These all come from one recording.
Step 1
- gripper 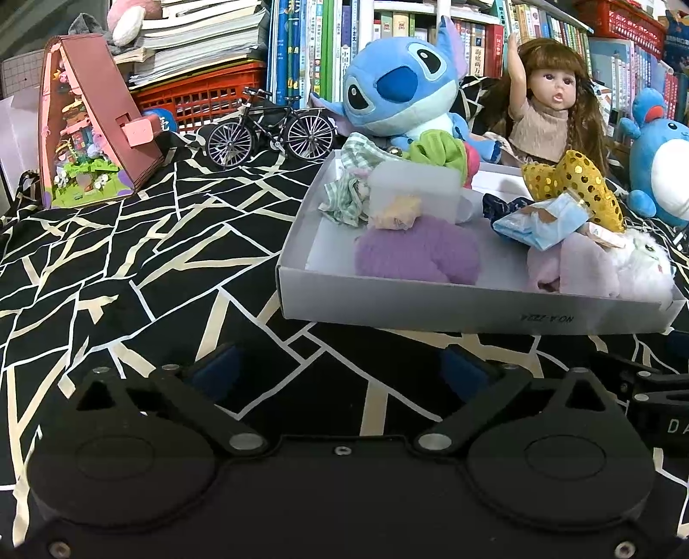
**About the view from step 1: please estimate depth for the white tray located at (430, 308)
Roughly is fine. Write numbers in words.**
Sixteen centimetres

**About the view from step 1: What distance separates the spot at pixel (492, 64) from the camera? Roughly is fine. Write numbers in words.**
Thirty-eight centimetres

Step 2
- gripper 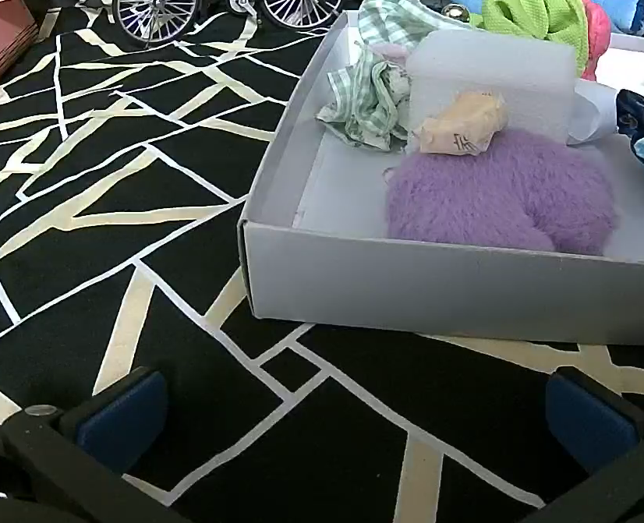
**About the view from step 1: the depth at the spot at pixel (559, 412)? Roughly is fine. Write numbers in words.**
Six centimetres

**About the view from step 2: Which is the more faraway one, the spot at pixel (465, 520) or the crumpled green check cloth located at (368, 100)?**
The crumpled green check cloth located at (368, 100)

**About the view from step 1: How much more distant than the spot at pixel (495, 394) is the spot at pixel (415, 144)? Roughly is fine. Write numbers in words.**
Seventeen centimetres

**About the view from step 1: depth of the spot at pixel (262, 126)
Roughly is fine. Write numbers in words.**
Forty-one centimetres

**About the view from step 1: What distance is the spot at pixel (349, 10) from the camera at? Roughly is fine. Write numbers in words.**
Thirty-six centimetres

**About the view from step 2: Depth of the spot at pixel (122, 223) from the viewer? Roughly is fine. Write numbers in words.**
Twenty-two centimetres

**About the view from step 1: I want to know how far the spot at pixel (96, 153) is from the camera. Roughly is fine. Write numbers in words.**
Thirty centimetres

